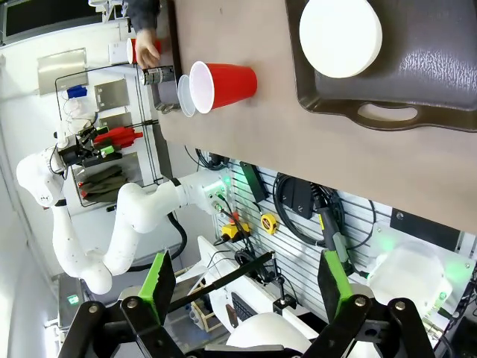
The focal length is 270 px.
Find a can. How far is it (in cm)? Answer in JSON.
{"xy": [153, 76], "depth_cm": 82.8}
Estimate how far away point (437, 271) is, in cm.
38.5
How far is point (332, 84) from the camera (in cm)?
35.9
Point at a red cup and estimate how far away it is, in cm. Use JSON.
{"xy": [219, 85], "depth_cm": 44.1}
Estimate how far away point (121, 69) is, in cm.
332.6
